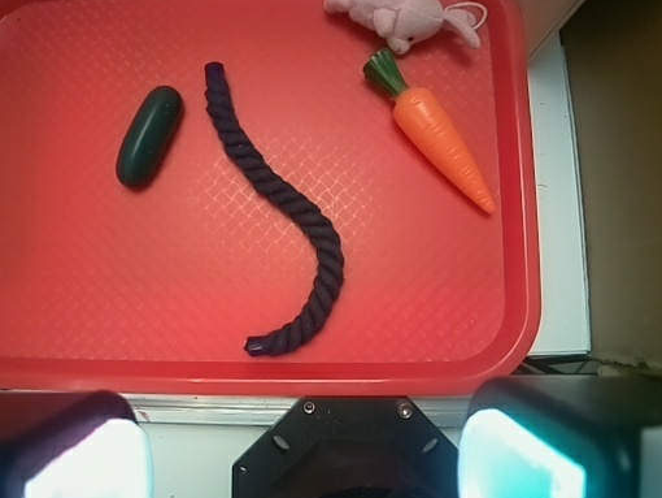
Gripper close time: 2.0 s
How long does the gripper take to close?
2.0 s
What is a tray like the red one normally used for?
It is normally used for carrying or holding food and other items.
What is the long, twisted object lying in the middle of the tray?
A piece of dark rope
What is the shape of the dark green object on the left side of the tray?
An elongated capsule with rounded ends
I want to know how far the textured red plastic tray at 40,298 is from the camera. Roughly is fine.
276 millimetres.
Estimate the real-world distance between the textured red plastic tray at 40,298 and the spot at pixel 601,364. Roughly is fine.
389 millimetres.
